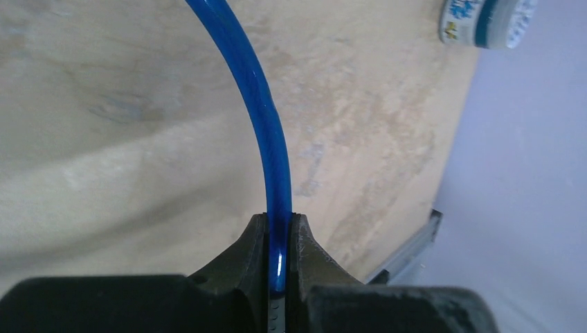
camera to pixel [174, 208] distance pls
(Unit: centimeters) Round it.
about 19 cm

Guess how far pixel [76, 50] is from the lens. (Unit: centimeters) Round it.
about 13 cm

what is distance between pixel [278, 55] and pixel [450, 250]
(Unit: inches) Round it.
about 24 in

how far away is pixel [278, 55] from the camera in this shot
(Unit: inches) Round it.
about 8 in

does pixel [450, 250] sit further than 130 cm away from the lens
nope

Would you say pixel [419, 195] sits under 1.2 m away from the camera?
yep

